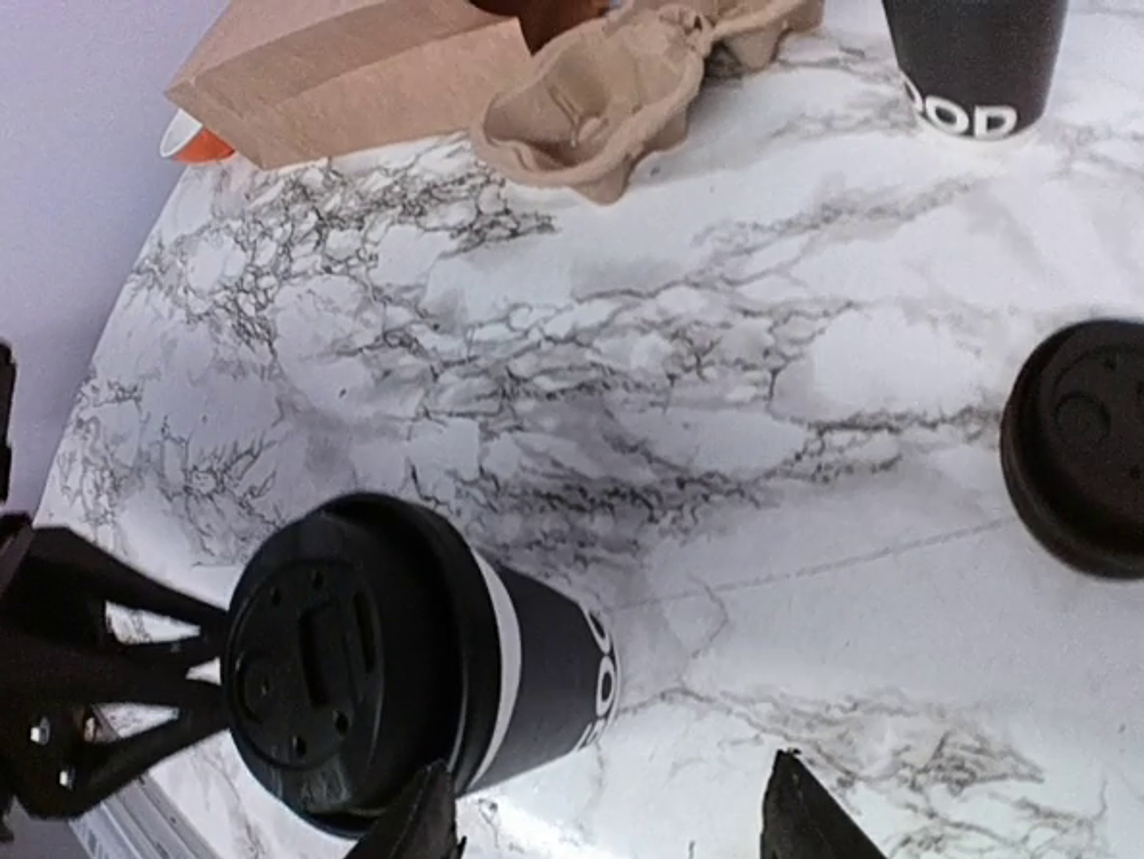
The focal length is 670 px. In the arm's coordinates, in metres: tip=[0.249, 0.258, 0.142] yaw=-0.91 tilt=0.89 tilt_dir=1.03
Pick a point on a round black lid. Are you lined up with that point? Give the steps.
Round black lid: pixel (1116, 448)
Going straight down, the gripper lands at: (763, 734)
Error right in the image ≈ 0.125 m
Error up in the image ≈ 0.073 m
Image right, in the arm's axes = (cos(yaw), sin(yaw)) = (cos(-0.91), sin(-0.91)) = (0.614, -0.790)
Image up, in the arm's axes = (-sin(yaw), cos(yaw)) = (0.790, 0.614)
Move = error right × image right + error up × image up = 0.125 × (0.614, -0.790) + 0.073 × (0.790, 0.614) = (0.134, -0.054) m
New position = tip + move = (0.249, 0.258) + (0.134, -0.054) = (0.383, 0.204) m
Length of the move = √(0.134² + (-0.054)²) = 0.144 m
Lined up (within 0.02 m)? 0.144 ≥ 0.02, so no
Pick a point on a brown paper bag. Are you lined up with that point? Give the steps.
Brown paper bag: pixel (301, 78)
Going straight down, the gripper lands at: (763, 734)
Error right in the image ≈ -0.232 m
Error up in the image ≈ 0.373 m
Image right, in the arm's axes = (cos(yaw), sin(yaw)) = (cos(-0.91), sin(-0.91)) = (0.614, -0.790)
Image up, in the arm's axes = (-sin(yaw), cos(yaw)) = (0.790, 0.614)
Move = error right × image right + error up × image up = -0.232 × (0.614, -0.790) + 0.373 × (0.790, 0.614) = (0.152, 0.412) m
New position = tip + move = (0.249, 0.258) + (0.152, 0.412) = (0.401, 0.670) m
Length of the move = √(0.152² + 0.412²) = 0.439 m
Lined up (within 0.02 m)? 0.439 ≥ 0.02, so no
